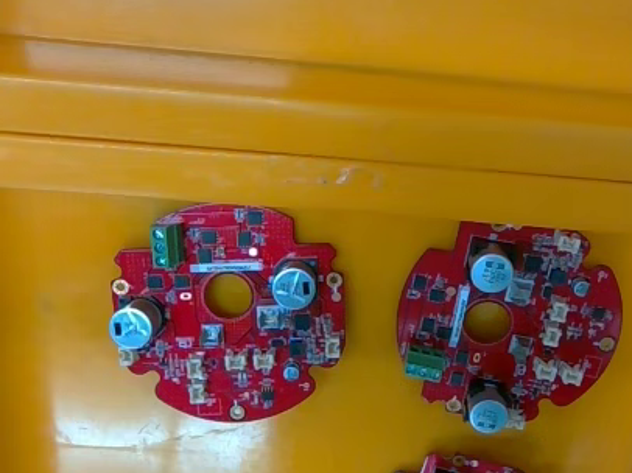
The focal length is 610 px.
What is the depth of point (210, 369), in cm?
24.9
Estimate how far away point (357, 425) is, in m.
0.279
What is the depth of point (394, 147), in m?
0.167
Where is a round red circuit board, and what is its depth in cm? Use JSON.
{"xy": [265, 360], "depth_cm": 24.9}
